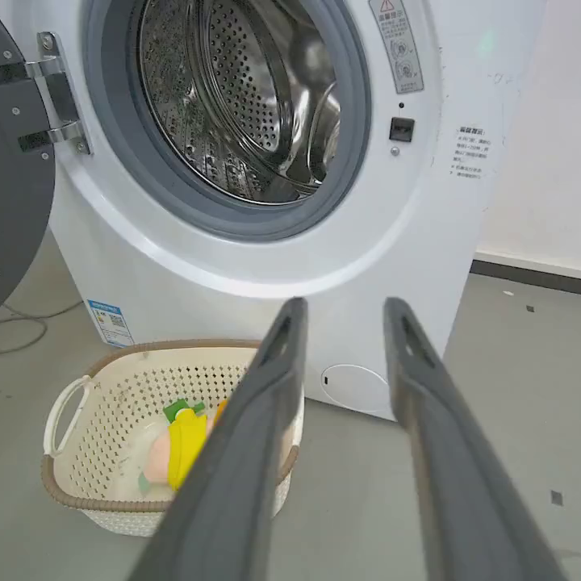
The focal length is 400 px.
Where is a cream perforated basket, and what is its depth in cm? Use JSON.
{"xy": [151, 374], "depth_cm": 61.3}
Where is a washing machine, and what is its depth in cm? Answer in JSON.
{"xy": [248, 144], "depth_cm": 85.3}
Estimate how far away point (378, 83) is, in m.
0.373
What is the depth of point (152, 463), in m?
0.542
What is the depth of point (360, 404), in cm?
64.4
